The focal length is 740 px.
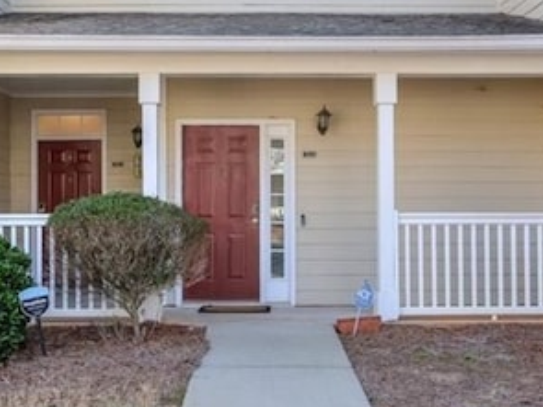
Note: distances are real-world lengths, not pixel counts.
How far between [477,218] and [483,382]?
222cm

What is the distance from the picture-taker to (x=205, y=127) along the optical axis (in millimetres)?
8880

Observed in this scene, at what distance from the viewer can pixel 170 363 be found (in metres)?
5.71

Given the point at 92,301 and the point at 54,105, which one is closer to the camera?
the point at 92,301

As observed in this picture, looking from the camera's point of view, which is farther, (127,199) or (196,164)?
(196,164)

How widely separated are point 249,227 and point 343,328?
2.27m

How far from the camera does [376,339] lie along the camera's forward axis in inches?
261

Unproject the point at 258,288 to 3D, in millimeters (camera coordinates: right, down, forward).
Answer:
(-155, 1011, 8851)

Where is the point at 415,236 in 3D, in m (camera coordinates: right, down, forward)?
(1.60, 0.37, 8.27)

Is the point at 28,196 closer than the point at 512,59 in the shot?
No

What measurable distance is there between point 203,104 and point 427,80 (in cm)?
268

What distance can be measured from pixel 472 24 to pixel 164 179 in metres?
3.86

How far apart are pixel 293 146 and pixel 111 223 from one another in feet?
10.3

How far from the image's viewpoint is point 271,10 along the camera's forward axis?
29.6 feet

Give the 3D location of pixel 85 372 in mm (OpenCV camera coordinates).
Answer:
(-1382, 1258, 5513)

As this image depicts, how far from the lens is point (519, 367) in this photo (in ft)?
18.7

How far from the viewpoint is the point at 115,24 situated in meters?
7.82

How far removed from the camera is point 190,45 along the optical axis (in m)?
7.02

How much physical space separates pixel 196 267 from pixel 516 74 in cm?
368

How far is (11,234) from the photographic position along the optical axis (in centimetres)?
720

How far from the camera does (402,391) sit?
505cm
